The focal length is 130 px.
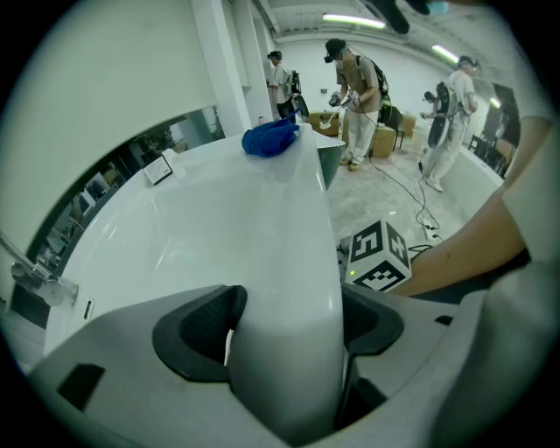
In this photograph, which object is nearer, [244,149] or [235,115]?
[244,149]

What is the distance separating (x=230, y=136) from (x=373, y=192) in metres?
1.538

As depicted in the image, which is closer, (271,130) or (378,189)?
(271,130)

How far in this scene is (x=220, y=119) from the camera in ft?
2.916

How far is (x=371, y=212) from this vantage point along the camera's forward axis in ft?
3.594

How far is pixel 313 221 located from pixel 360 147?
6.635 ft

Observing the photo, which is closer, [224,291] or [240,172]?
[224,291]

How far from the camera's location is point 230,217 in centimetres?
18.4

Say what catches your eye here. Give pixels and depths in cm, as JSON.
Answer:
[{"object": "blue cloth", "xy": [271, 137], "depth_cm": 20.1}]

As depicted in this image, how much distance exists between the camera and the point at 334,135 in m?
2.491

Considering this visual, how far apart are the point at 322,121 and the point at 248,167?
3.006 meters

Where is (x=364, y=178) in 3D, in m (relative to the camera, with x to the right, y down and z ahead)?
(1.013, -0.537, 1.444)

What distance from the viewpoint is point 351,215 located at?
3.628ft

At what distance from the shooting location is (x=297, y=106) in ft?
5.801

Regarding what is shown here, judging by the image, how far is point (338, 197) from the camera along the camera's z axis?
128.1 centimetres

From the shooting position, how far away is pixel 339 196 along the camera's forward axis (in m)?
1.289

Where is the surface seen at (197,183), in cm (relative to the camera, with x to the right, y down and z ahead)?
(-15.6, -7.1, 21.3)

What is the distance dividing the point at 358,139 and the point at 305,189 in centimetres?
203.9
